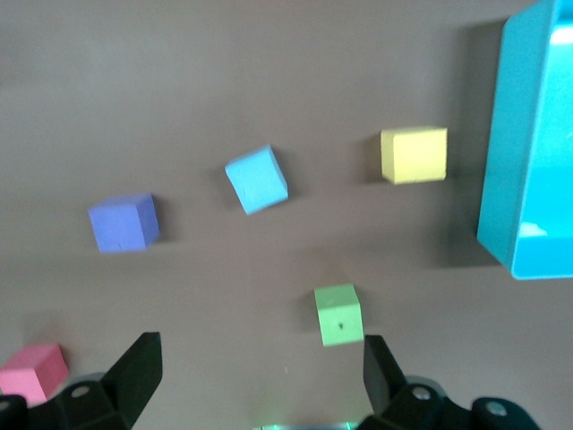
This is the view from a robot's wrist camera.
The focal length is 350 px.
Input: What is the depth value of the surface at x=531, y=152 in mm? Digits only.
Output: 381
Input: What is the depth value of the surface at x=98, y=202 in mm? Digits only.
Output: 490
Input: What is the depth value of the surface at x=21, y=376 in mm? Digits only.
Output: 502
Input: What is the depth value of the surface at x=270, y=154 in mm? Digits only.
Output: 421
